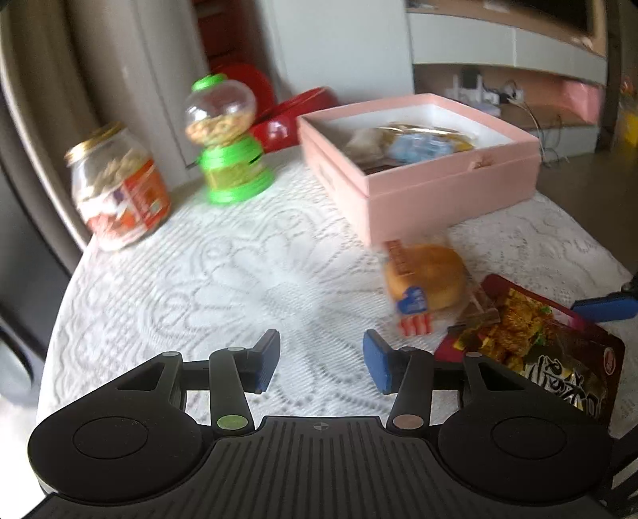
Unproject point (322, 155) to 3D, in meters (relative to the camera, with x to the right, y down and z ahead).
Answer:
(0.004, -0.101, 0.268)

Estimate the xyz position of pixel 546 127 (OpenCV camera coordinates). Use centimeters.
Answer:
(120.3, -71.5, 110.8)

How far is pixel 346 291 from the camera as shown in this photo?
0.208m

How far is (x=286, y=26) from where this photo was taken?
2.145ft

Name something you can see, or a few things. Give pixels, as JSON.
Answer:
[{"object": "lace tablecloth", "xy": [207, 280]}]

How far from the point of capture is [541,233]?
0.211m

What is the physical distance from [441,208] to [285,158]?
0.248 meters

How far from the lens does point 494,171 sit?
0.212 meters

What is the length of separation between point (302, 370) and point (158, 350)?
113 millimetres

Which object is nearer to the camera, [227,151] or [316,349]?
[316,349]

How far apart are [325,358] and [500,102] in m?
1.751

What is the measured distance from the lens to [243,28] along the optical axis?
81.2 centimetres

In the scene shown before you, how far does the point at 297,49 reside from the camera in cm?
71.1

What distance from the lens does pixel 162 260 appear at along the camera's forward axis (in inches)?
10.75

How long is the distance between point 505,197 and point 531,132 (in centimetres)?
138.8

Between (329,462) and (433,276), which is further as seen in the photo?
(433,276)

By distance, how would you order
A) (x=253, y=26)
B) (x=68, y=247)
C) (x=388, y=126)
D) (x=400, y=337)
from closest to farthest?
(x=400, y=337)
(x=388, y=126)
(x=68, y=247)
(x=253, y=26)

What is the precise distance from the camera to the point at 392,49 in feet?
2.491
